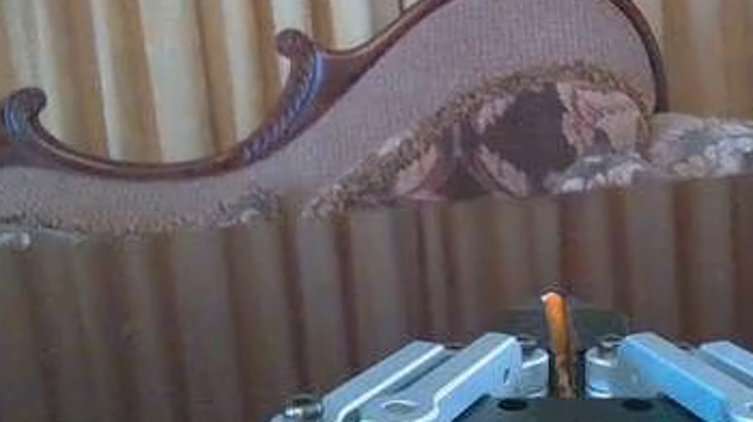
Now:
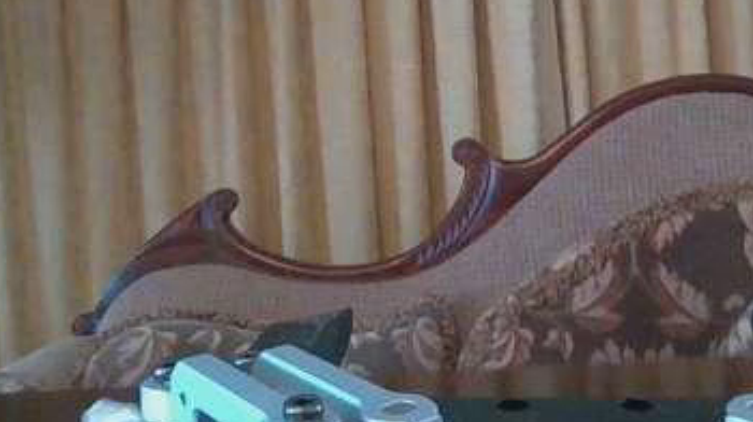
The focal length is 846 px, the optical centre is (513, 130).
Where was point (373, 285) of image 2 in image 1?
[199, 181]
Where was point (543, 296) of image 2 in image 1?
[368, 181]
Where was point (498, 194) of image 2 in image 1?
[325, 85]
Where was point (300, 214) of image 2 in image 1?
[124, 116]
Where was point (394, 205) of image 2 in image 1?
[226, 104]
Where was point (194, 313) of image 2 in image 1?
[0, 217]
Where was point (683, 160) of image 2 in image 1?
[508, 46]
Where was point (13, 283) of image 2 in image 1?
out of view
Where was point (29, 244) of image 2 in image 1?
out of view
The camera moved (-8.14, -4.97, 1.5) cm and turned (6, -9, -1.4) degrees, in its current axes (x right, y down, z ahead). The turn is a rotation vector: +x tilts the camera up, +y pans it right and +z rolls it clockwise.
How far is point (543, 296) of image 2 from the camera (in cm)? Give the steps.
Same point in image 1: (368, 181)
Lens distortion: small
Corrected for the turn = (368, 181) rotated by (-6, 9, 1.4) degrees = (499, 268)
Parallax in x = 499 - 543 = -44 px
Pixels from centre = 499 - 513 = -14 px
Depth = (focal length * move right - pixels from centre * move ahead) / parallax = (846 * (-8.14) - (-14) * 1.5) / (-44) = (-6886.44 - (-21)) / (-44) = -6865.44 / (-44) = 156.0 cm
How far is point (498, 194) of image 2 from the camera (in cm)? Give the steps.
Same point in image 1: (325, 85)
Lens distortion: small
Corrected for the turn = (325, 85) rotated by (-6, 9, 1.4) degrees = (461, 171)
Parallax in x = 461 - 498 = -37 px
Pixels from centre = 461 - 513 = -52 px
Depth = (focal length * move right - pixels from centre * move ahead) / parallax = (846 * (-8.14) - (-52) * 1.5) / (-37) = (-6886.44 - (-78)) / (-37) = -6808.44 / (-37) = 184.0 cm
